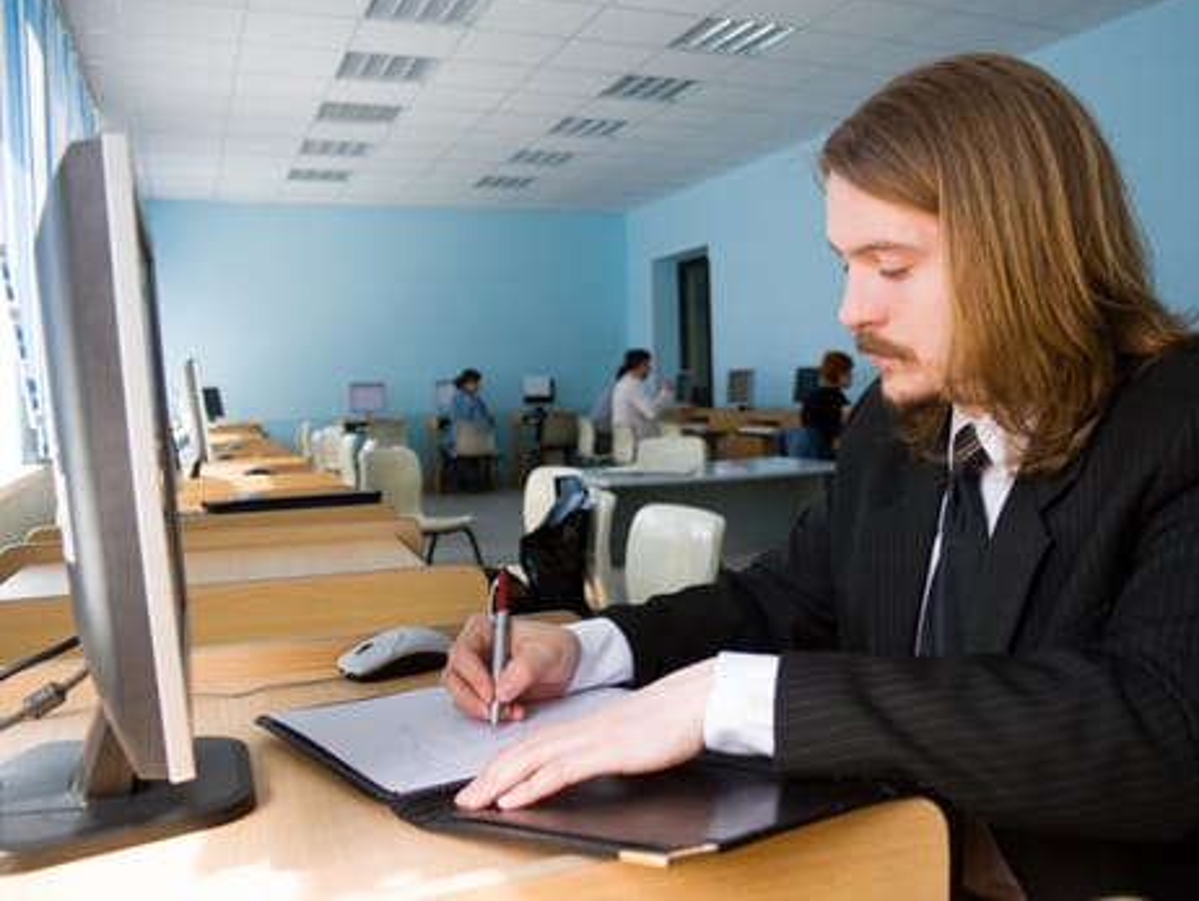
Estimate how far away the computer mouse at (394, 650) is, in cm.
120.6
